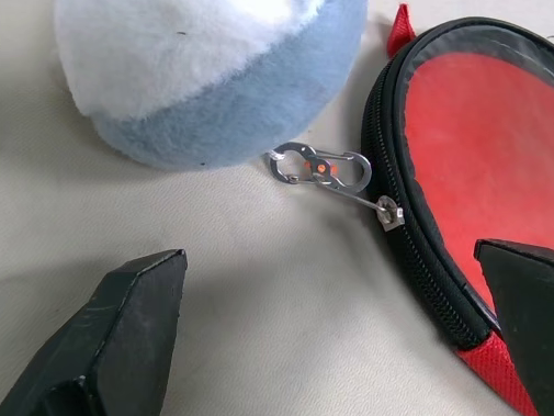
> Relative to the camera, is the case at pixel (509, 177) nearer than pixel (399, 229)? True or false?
False.
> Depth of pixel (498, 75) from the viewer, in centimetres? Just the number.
20
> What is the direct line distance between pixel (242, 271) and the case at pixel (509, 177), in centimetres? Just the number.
12
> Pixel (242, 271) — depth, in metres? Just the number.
0.13
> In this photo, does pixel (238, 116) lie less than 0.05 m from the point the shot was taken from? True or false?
False.
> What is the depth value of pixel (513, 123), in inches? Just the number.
7
